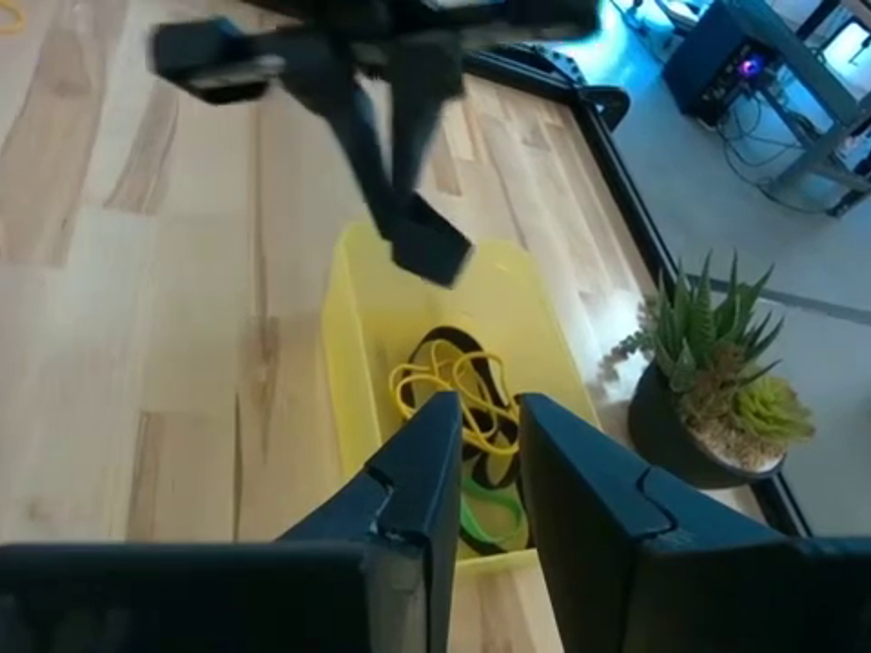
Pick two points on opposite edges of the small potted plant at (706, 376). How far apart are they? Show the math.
Actual size ≈ 13.2 cm
Endpoints: (678, 274), (737, 485)
Size in the image = √((737 − 678)² + (485 − 274)²) = 219 px
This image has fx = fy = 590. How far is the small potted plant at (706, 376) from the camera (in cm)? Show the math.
Depth = focal length × actual size / size in the image = 590 × 13.2 / 219 = 35.6 cm
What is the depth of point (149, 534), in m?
0.251
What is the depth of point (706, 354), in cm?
34.6
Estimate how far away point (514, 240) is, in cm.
48.5
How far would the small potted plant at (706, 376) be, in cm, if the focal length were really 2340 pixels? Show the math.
Depth = focal length × actual size / size in the image = 2340 × 13.2 / 219 = 141.0 cm
